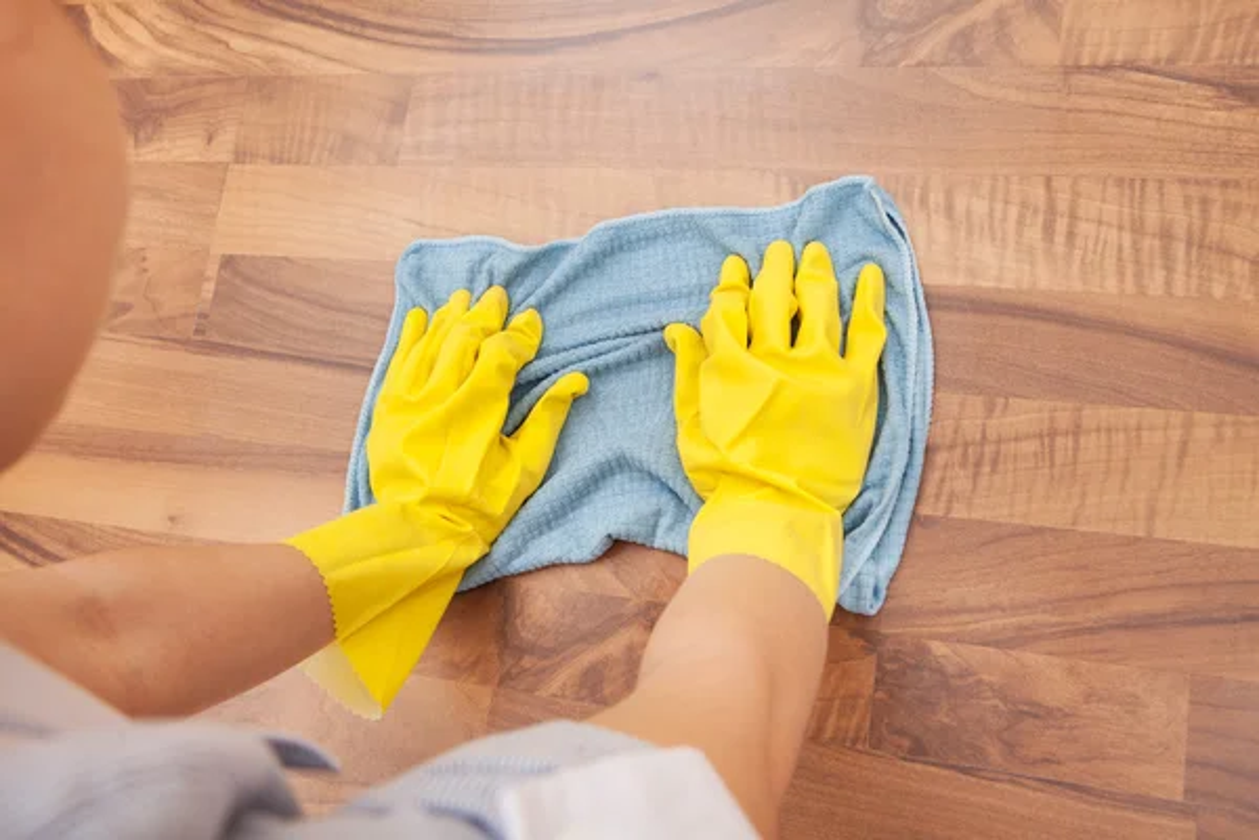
1. How broad is the yellow rubber glove at (429, 490)?
89 mm
2. Quick one: depth of the yellow rubber glove at (429, 490)?
935 mm
